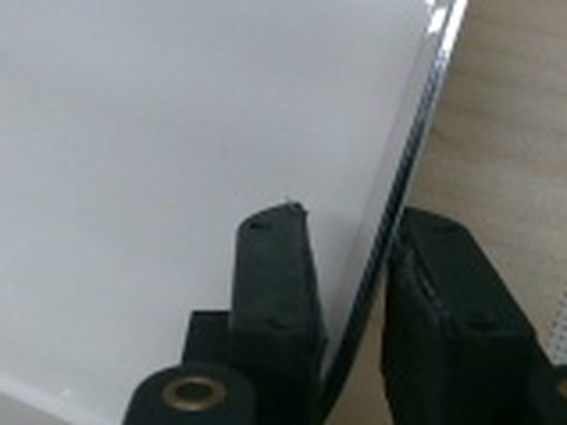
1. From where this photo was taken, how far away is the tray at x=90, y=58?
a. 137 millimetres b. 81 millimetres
a.
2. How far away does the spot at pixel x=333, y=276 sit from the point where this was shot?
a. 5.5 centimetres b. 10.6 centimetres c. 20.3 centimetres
b.
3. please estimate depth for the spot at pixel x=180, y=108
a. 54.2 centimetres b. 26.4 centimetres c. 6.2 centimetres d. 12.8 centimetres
d.
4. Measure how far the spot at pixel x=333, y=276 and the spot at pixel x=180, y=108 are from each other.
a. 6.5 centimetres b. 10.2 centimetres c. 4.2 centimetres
c.
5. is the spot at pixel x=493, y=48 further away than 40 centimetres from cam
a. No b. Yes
a.
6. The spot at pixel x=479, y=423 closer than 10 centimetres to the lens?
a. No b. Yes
b.
